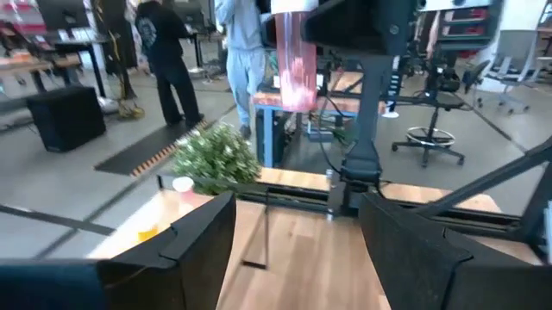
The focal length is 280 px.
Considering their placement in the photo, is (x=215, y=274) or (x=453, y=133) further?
(x=453, y=133)

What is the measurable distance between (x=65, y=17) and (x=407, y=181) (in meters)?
3.844

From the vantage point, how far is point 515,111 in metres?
3.886

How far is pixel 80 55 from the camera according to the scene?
11.328ft

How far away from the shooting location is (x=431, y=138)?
271.0 centimetres

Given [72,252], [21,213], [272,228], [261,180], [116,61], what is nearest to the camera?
[272,228]

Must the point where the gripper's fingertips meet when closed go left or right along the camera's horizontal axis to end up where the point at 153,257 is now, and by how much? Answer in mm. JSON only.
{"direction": "left", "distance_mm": 36}

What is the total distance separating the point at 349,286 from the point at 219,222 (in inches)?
19.16

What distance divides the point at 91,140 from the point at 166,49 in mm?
1299

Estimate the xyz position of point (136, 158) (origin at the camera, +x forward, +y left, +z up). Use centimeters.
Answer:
(271.6, 137.7, -1.6)

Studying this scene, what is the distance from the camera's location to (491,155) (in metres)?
2.728

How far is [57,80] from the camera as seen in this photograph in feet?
10.852

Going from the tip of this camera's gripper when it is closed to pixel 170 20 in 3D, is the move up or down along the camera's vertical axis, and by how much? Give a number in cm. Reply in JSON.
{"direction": "up", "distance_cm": 141.7}

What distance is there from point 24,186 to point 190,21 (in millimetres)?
4052

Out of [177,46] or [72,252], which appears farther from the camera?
[177,46]

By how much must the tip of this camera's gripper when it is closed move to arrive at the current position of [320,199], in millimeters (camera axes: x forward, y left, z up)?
(600, -98, -88)

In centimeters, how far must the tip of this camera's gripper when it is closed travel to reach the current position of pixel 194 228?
4.9

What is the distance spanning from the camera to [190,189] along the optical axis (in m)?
0.412

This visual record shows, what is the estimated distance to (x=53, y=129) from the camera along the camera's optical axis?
2639 mm

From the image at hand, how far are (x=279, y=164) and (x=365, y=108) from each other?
5.752 feet

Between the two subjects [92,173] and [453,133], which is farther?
[453,133]

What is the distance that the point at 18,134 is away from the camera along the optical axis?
312.5cm

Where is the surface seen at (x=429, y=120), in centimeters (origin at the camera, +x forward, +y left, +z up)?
(353.6, -192.8, 46.2)

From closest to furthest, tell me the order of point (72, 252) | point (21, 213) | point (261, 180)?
point (261, 180)
point (72, 252)
point (21, 213)

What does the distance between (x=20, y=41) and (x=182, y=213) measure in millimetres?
3691

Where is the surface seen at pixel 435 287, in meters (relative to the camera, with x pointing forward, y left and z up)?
(0.066, -0.038, -0.031)

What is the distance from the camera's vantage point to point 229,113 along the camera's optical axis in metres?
3.853
